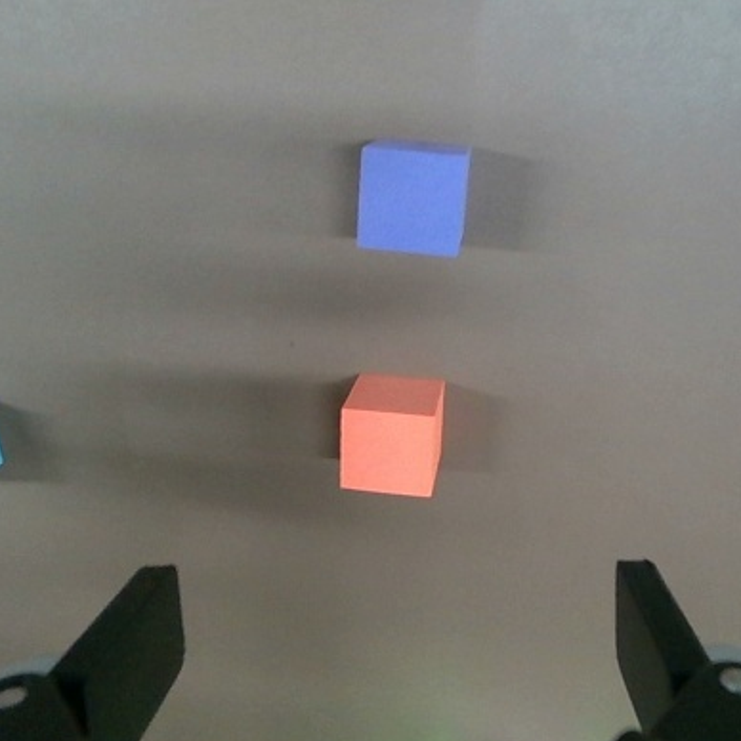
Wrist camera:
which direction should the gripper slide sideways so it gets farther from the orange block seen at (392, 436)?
right

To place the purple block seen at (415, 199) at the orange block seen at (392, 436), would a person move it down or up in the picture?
down

